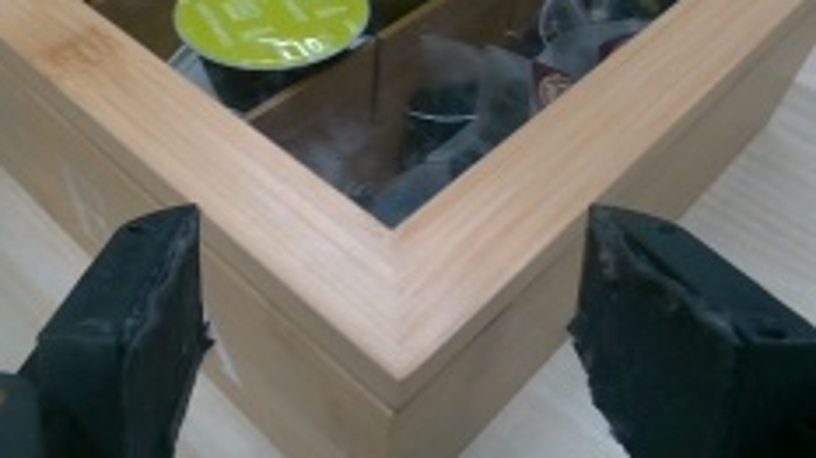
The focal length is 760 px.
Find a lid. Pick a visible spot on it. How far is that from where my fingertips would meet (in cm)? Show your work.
Where the fingertips would meet: at (384, 253), depth ≈ 11.2 cm
Lid: at (271, 12), depth ≈ 20.7 cm
Forward = object depth - fingertip depth = 20.7 - 11.2 = 9.5 cm
Right of the fingertips ≈ -2.3 cm
Down from the fingertips ≈ -6.0 cm
Straight-line distance = √(forward² + right² + down²) = √(9.5² + (-2.3)² + (-6.0)²) = 11.5 cm
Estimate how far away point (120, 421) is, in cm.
7.1
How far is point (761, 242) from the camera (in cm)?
26.1
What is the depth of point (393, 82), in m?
0.229
